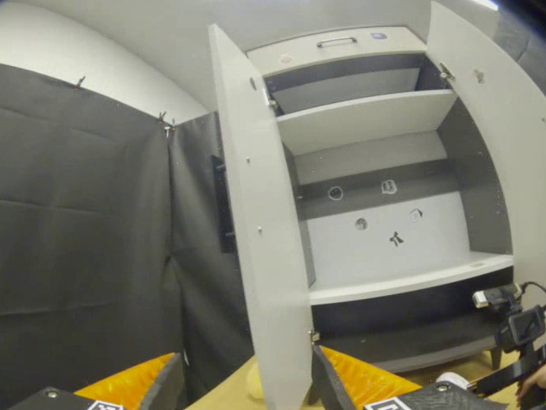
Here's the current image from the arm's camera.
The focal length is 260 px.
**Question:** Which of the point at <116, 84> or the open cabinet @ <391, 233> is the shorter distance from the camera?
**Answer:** open cabinet @ <391, 233>

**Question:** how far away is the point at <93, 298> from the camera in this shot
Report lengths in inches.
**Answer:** 30.5

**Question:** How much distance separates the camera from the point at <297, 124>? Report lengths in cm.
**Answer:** 66.8

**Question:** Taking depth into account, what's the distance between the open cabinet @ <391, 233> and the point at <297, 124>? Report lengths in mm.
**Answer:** 469

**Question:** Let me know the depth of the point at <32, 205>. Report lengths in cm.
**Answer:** 64.7

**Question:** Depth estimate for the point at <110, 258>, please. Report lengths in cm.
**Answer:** 92.2

